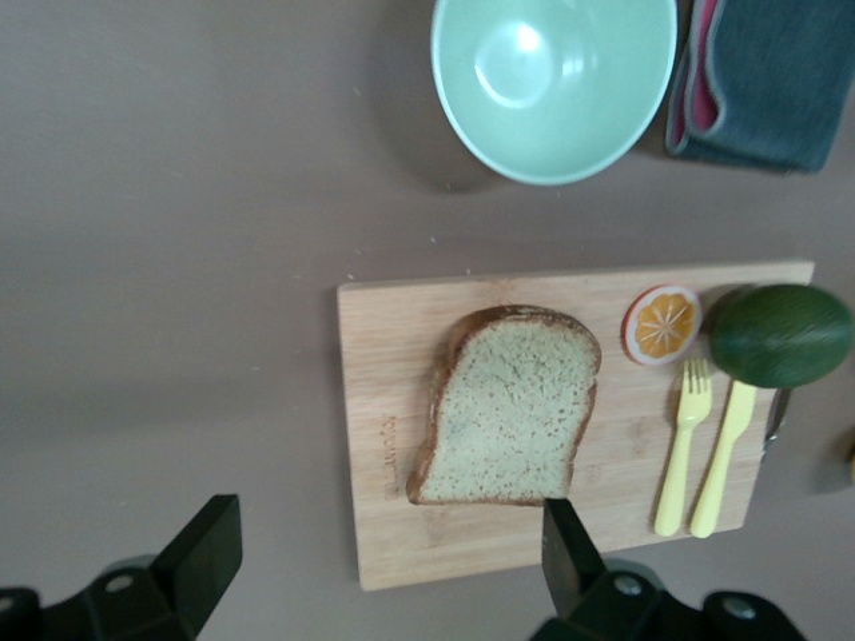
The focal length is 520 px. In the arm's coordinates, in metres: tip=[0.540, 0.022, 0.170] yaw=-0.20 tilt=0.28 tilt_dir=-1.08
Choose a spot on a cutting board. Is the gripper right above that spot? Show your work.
Cutting board: at (393, 323)
Spot straight below the gripper: (360, 335)
Error right in the picture ≈ 0.020 m
Error up in the picture ≈ 0.005 m
Picture right, in the arm's axes = (cos(yaw), sin(yaw)) = (cos(-0.20), sin(-0.20)) = (0.980, -0.199)
Picture up, in the arm's axes = (-sin(yaw), cos(yaw)) = (0.199, 0.980)
Move = error right × picture right + error up × picture up = 0.020 × (0.980, -0.199) + 0.005 × (0.199, 0.980) = (0.021, 0.001) m
Target = tip + move = (0.540, 0.022) + (0.021, 0.001) = (0.561, 0.023) m
Distance to move = √(0.021² + 0.001²) = 0.021 m
Lined up (within 0.02 m)? 0.021 ≥ 0.02, so no
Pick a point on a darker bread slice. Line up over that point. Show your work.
Darker bread slice: at (515, 383)
Spot straight below the gripper: (360, 335)
Error right in the picture ≈ 0.095 m
Error up in the picture ≈ -0.036 m
Picture right, in the arm's axes = (cos(yaw), sin(yaw)) = (cos(-0.20), sin(-0.20)) = (0.980, -0.199)
Picture up, in the arm's axes = (-sin(yaw), cos(yaw)) = (0.199, 0.980)
Move = error right × picture right + error up × picture up = 0.095 × (0.980, -0.199) + (-0.036) × (0.199, 0.980) = (0.086, -0.054) m
Target = tip + move = (0.540, 0.022) + (0.086, -0.054) = (0.626, -0.032) m
Distance to move = √(0.086² + (-0.054)²) = 0.102 m
Lined up before moving (within 0.02 m)? 0.102 ≥ 0.02, so no
